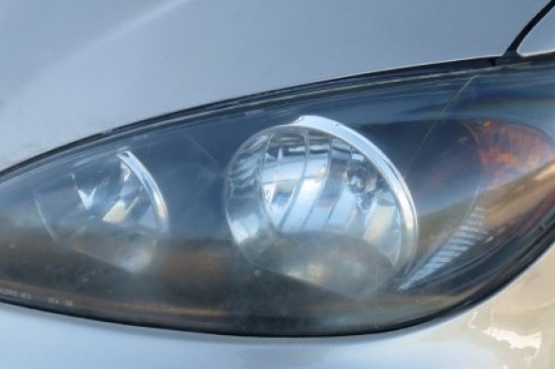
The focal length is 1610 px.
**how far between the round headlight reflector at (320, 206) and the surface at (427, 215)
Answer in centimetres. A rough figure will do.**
About 8 cm apart.

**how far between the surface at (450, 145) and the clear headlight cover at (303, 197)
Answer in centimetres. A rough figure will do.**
About 11 cm apart.

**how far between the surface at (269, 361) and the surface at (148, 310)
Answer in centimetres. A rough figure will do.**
About 10 cm apart.

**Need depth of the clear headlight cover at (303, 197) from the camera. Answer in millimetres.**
It's roughly 1141 mm from the lens.

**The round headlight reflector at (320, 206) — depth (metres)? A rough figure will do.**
The camera is 1.14 m from the round headlight reflector at (320, 206).

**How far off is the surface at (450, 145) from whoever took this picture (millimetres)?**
It's about 1147 mm away.

